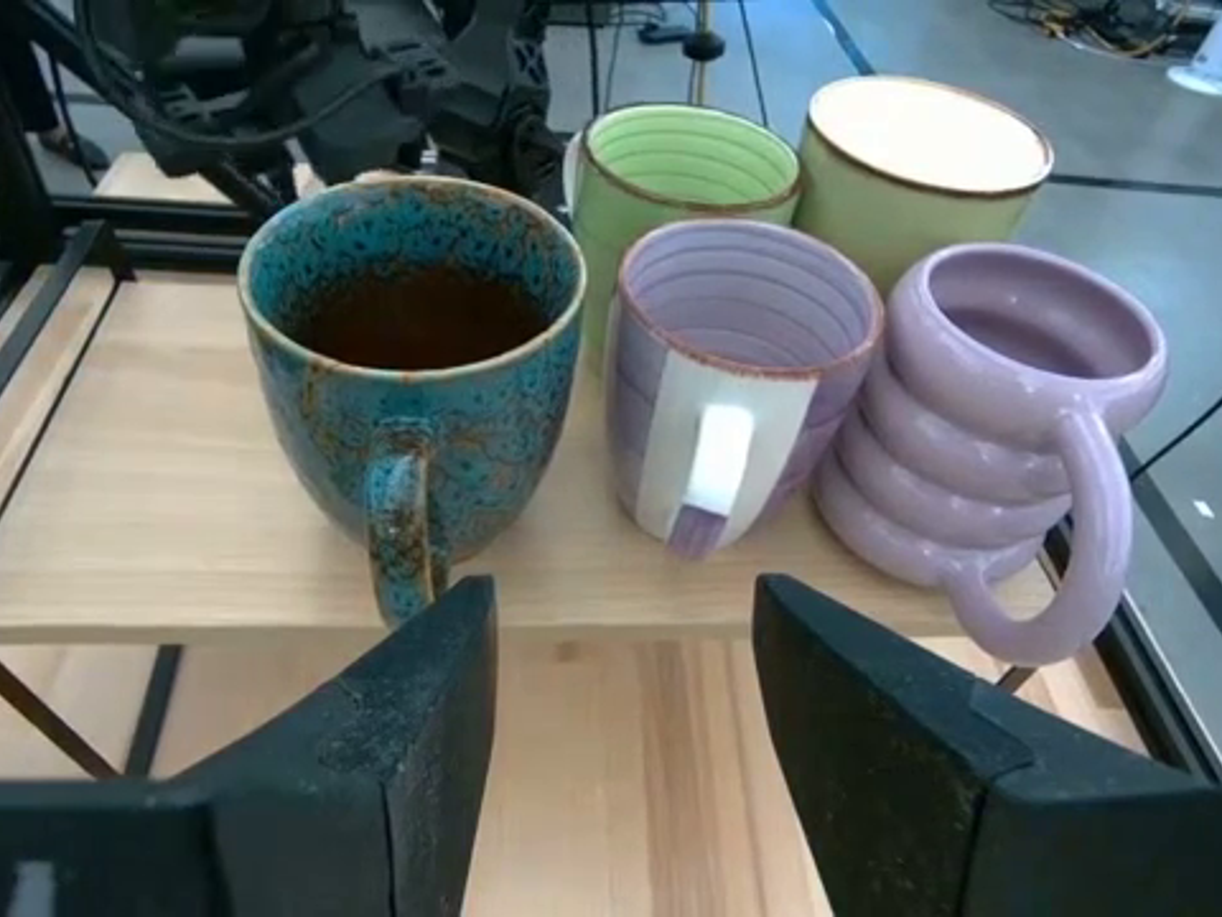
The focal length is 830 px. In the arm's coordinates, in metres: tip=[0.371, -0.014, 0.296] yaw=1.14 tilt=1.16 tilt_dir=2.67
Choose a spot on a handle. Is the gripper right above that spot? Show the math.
Handle: at (406, 546)
Where the gripper would land: below the image
Error right in the image ~ -0.042 m
Error up in the image ~ 0.061 m
Image right, in the arm's axes = (cos(yaw), sin(yaw)) = (cos(1.14), sin(1.14)) = (0.418, 0.909)
Image up, in the arm's axes = (-sin(yaw), cos(yaw)) = (-0.909, 0.418)
Move = error right * image right + error up * image up = -0.042 * (0.418, 0.909) + 0.061 * (-0.909, 0.418) = (-0.073, -0.013) m
New position = tip + move = (0.371, -0.014) + (-0.073, -0.013) = (0.298, -0.027) m
Distance to move = sqrt((-0.073)**2 + (-0.013)**2) = 0.074 m
Lined up (within 0.02 m)? 0.074 >= 0.02, so no
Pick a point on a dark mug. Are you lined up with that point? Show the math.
Dark mug: at (413, 276)
Where the gripper would land: below the image
Error right in the image ~ -0.056 m
Error up in the image ~ 0.177 m
Image right, in the arm's axes = (cos(yaw), sin(yaw)) = (cos(1.14), sin(1.14)) = (0.418, 0.909)
Image up, in the arm's axes = (-sin(yaw), cos(yaw)) = (-0.909, 0.418)
Move = error right * image right + error up * image up = -0.056 * (0.418, 0.909) + 0.177 * (-0.909, 0.418) = (-0.184, 0.023) m
New position = tip + move = (0.371, -0.014) + (-0.184, 0.023) = (0.187, 0.009) m
Distance to move = sqrt((-0.184)**2 + 0.023**2) = 0.185 m
Lined up (within 0.02 m)? 0.185 >= 0.02, so no
